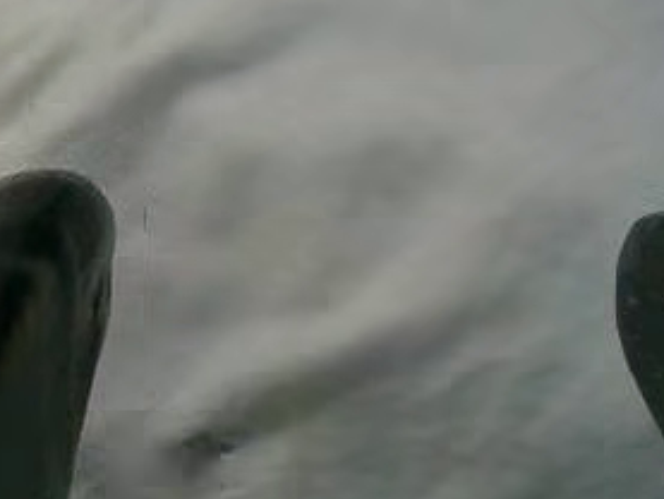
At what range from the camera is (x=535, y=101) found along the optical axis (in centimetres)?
21.6

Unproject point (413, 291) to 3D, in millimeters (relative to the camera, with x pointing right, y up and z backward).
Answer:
(18, -9, -215)

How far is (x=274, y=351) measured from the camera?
0.233 meters

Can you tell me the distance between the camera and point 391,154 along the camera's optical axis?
219 millimetres

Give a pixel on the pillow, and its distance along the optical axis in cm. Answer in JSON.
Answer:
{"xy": [487, 85], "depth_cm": 21.9}

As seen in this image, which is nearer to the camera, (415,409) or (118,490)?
(415,409)

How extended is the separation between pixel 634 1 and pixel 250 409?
5.29 inches

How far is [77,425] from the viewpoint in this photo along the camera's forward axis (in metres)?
0.096

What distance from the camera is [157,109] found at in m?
0.240

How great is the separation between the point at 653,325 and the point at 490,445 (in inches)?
4.80

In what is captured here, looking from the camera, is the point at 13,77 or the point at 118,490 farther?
the point at 118,490

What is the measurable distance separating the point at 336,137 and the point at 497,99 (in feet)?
0.123

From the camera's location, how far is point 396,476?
23.1cm

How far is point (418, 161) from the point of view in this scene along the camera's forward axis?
0.217m

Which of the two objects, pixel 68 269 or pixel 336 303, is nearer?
pixel 68 269

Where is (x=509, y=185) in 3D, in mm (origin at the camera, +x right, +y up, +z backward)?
(38, 14, -209)

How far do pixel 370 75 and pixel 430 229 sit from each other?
40 mm

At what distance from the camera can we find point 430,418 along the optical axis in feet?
0.725
